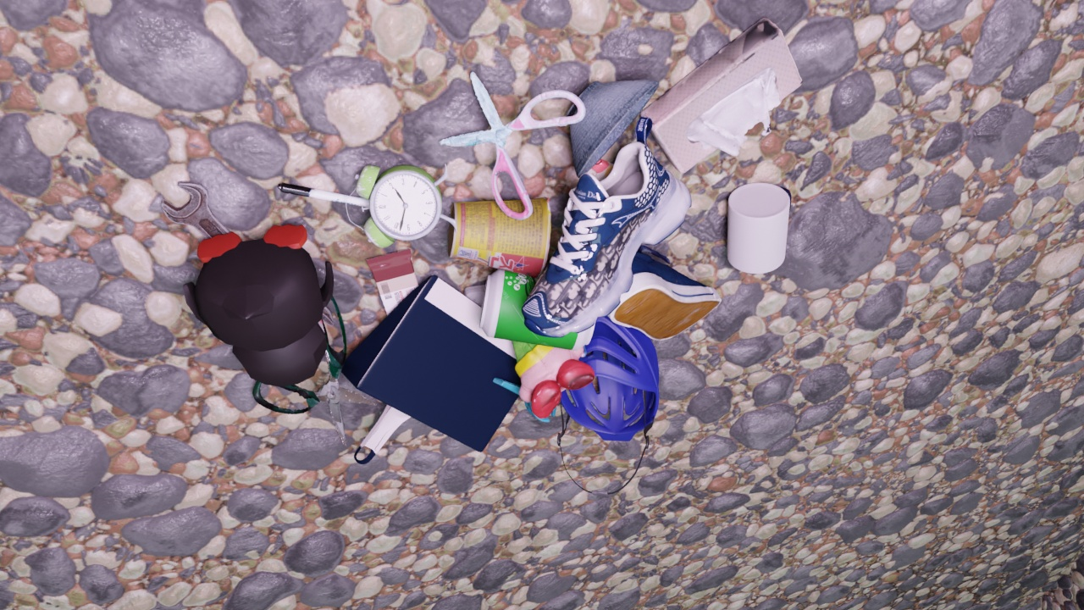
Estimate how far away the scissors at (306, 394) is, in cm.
98.3
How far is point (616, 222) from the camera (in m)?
0.836
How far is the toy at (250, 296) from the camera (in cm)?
88.0
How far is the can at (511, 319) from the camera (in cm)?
98.9
